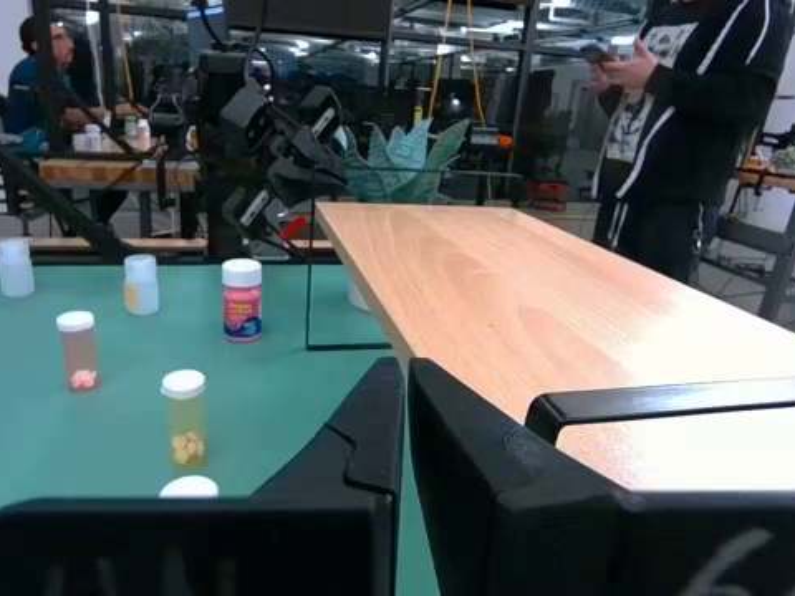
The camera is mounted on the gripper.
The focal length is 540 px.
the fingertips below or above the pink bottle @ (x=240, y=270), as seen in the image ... below
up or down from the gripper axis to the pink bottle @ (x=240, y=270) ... down
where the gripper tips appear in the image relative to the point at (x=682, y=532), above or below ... above
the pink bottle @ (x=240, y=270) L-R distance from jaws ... left: 131 millimeters
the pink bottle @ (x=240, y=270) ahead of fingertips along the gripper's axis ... 396 millimeters
